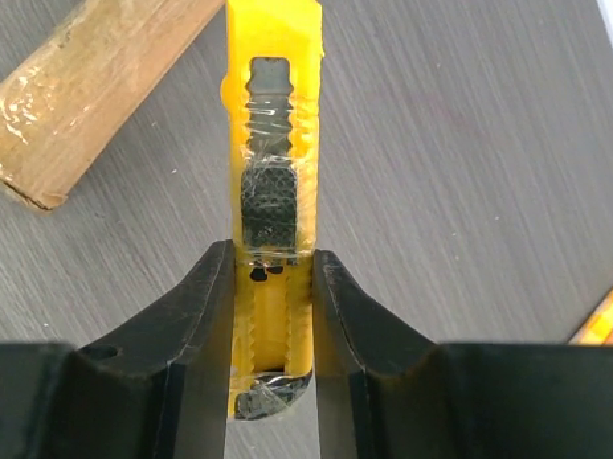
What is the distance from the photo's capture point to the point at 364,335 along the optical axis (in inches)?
3.27

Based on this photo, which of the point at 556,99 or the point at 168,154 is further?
the point at 556,99

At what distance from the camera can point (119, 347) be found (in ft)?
0.245

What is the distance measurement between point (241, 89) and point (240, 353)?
0.232 ft

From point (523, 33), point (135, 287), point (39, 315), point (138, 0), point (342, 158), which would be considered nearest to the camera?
point (138, 0)

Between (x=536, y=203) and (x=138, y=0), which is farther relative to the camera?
(x=536, y=203)

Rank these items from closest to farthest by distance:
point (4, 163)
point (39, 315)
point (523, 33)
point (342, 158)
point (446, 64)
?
1. point (4, 163)
2. point (39, 315)
3. point (342, 158)
4. point (446, 64)
5. point (523, 33)

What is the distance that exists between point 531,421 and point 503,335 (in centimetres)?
51.3

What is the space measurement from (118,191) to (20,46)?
0.105 meters

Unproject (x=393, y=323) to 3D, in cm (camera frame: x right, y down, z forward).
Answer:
(1.5, 1.6, 9.0)

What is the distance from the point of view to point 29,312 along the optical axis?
30.7cm

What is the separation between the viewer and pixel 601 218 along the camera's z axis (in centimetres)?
58.3

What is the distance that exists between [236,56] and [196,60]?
0.257 meters

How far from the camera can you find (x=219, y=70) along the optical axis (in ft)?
1.191

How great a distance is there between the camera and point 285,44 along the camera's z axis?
0.116 meters

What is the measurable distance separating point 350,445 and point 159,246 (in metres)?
0.296

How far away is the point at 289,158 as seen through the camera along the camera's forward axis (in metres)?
0.127

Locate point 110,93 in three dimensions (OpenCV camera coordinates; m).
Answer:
(-0.093, -0.065, 0.238)

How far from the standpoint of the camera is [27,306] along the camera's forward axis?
1.003 feet

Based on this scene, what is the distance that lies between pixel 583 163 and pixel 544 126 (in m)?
0.071

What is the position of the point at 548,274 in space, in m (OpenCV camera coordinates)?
(0.246, 0.045, 0.540)

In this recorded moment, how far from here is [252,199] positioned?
13.0cm

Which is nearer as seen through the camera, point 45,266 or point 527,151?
point 45,266
